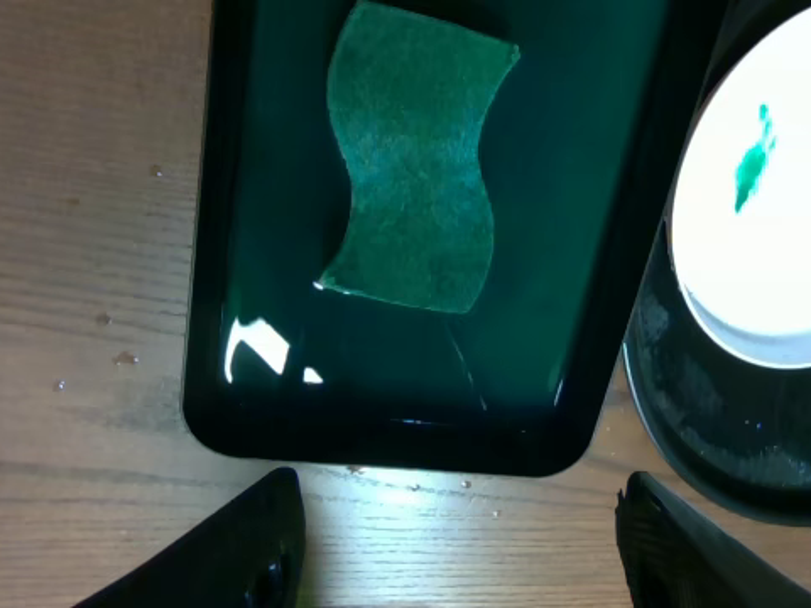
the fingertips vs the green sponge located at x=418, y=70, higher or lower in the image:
Lower.
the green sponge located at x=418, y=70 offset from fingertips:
Left by 0.017 m, up by 0.061 m and forward by 0.157 m.
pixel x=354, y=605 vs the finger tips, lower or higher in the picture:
Lower.
